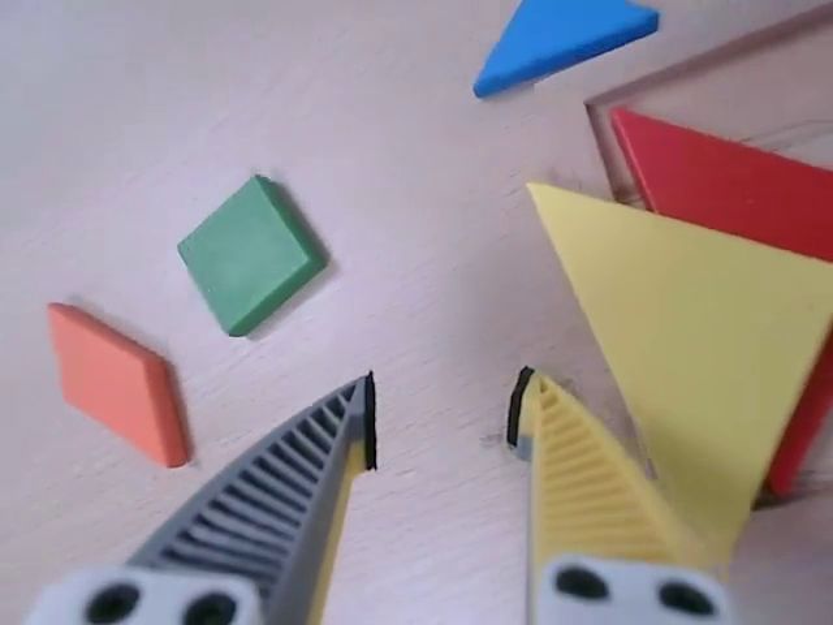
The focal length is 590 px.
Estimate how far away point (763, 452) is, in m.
0.131
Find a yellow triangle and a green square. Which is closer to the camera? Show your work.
Yellow triangle: pixel (690, 340), depth ≈ 13.7 cm
Green square: pixel (250, 253), depth ≈ 17.6 cm
Comparison: 13.7 < 17.6
Closer to the camera: yellow triangle
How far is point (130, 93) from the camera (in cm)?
21.1
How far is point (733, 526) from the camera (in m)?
0.132
